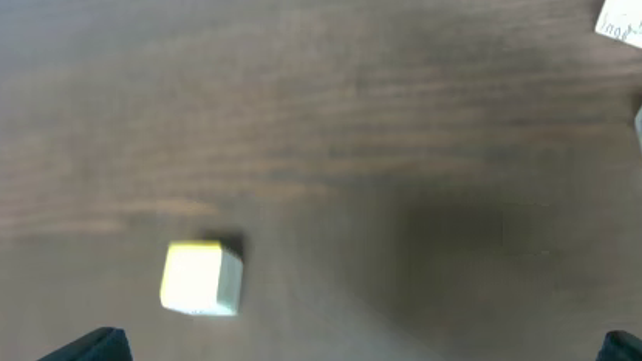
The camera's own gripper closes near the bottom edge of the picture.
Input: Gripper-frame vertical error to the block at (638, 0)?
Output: Up: 4.0 cm.
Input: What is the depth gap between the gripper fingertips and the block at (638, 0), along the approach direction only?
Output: 21.8 cm.
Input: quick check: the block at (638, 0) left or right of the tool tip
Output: Right.
